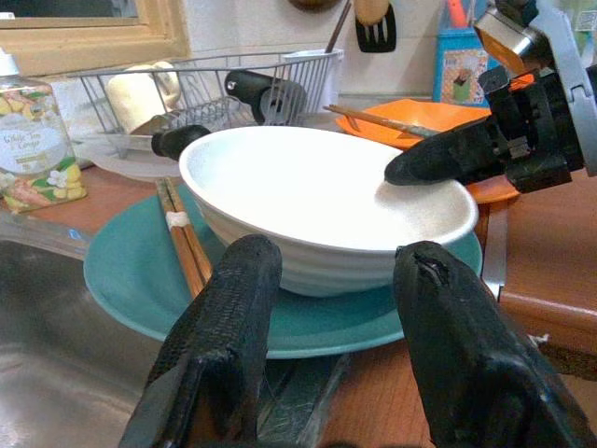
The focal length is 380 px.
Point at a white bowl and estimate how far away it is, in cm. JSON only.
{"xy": [305, 187], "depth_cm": 29.3}
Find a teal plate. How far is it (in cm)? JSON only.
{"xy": [133, 275], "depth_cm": 20.7}
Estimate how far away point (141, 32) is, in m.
0.670
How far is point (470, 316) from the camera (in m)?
0.066
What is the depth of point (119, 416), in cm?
35.0
